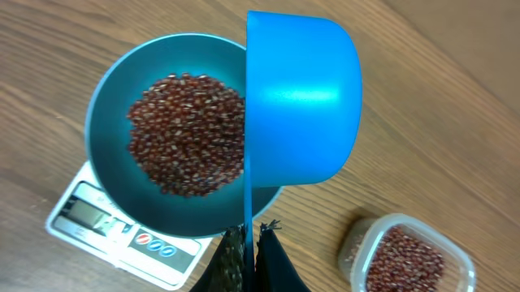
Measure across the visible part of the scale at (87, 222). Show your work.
Real span: about 15.3 cm
Edge pixels: (63, 194), (190, 273)
Span in the image = sqrt((190 - 63)^2 + (273 - 194)^2) = 150 px
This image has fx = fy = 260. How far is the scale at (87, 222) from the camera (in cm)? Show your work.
Depth = focal length * real span / span in the image = 260 * 15.3 / 150 = 26.5 cm
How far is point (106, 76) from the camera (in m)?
0.193
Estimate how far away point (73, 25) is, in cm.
28.2
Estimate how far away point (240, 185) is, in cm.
26.8
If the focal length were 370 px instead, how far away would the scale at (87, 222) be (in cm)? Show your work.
Depth = focal length * real span / span in the image = 370 * 15.3 / 150 = 37.7 cm
